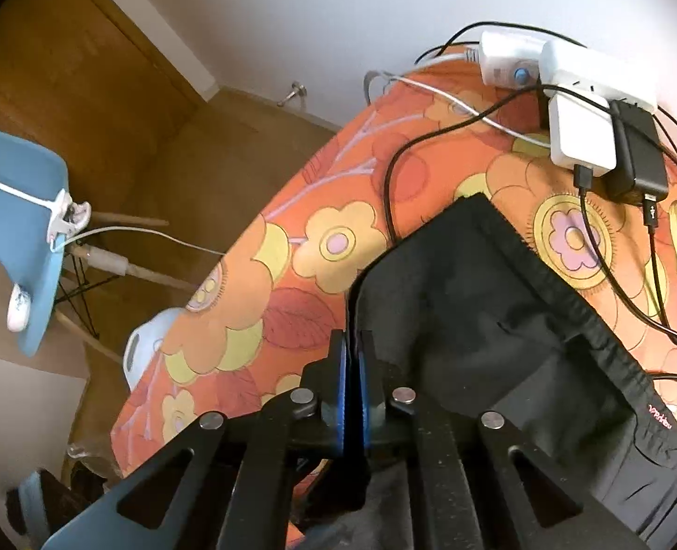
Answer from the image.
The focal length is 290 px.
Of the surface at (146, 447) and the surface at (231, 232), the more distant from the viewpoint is the surface at (231, 232).
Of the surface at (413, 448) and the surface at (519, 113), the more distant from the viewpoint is the surface at (519, 113).
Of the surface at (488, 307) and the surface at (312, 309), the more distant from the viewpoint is the surface at (312, 309).
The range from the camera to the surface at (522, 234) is 15.1 cm.
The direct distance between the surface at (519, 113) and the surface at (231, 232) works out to 66.5 cm.
